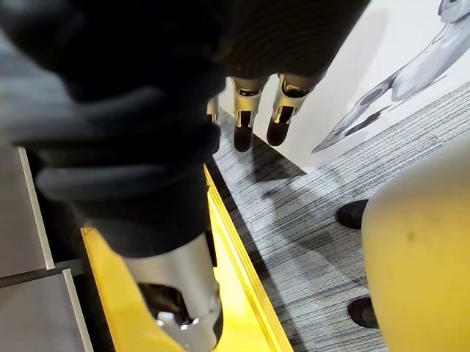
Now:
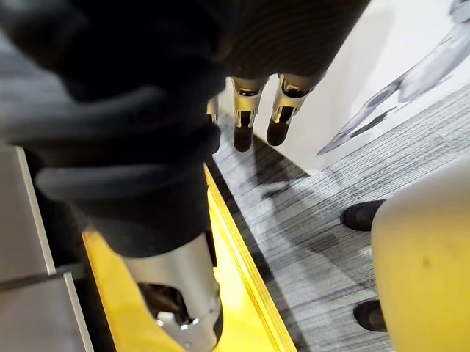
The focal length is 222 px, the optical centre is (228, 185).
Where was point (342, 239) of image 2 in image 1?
[337, 237]
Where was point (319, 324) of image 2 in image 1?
[313, 320]
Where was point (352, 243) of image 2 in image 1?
[346, 240]
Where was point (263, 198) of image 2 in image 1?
[260, 195]
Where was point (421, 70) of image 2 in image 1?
[412, 69]
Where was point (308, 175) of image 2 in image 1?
[304, 173]
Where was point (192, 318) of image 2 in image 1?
on the gripper
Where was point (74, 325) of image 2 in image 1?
[72, 320]
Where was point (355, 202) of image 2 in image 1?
[350, 200]
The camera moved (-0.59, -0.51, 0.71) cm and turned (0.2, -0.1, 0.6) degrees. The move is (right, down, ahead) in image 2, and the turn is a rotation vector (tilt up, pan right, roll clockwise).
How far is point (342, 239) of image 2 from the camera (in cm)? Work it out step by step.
Match in image 1: (337, 237)
Lens distortion: small
Without the rotation = (337, 237) rotated by (-0.2, 0.1, -0.6) degrees = (338, 237)
Parallax in x = 338 - 342 = -4 px, too small to triangulate
Estimated depth ~ 53.0 cm
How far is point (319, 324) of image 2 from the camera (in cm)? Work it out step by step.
Match in image 1: (313, 320)
Lens distortion: small
Without the rotation = (313, 320) rotated by (-0.2, 0.1, -0.6) degrees = (315, 320)
Parallax in x = 315 - 319 = -4 px, too small to triangulate
Estimated depth ~ 55.9 cm
